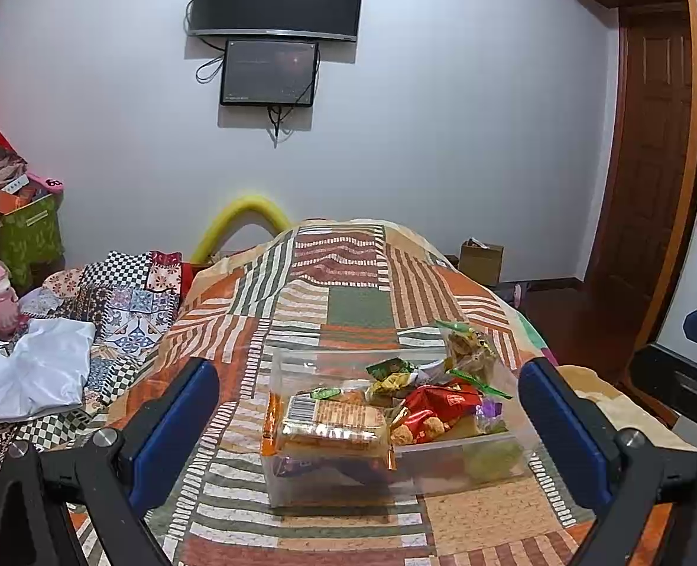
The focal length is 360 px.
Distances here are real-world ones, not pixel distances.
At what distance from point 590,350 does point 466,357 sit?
1714 millimetres

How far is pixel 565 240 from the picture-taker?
81.97 inches

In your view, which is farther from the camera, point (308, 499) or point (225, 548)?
point (308, 499)

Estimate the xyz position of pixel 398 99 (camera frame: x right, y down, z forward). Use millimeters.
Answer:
(224, -839, 1506)

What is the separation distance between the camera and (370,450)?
0.24m

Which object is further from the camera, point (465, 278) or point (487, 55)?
point (487, 55)

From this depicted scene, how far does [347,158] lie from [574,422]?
162.1 cm

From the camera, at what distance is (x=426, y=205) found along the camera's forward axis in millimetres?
1758

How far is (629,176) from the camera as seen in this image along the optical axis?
5.443ft

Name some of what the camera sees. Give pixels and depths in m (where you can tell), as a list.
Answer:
- wooden door (648, 160): 1.489 m
- clear plastic bin (488, 458)
- patchwork bedspread (358, 302): 0.623 m
- biscuit pack (334, 423): 0.243 m
- pink toy (3, 302)
- white sheet (27, 373)

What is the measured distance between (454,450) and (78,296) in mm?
1032

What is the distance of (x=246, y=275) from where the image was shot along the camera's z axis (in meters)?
0.69

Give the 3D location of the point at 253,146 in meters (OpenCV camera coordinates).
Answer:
(-0.421, -0.585, 1.467)

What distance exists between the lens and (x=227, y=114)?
4.532ft

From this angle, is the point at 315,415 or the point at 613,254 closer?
the point at 315,415

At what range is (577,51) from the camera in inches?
60.50

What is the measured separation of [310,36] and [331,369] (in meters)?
1.39

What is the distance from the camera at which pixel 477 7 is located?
1.36m
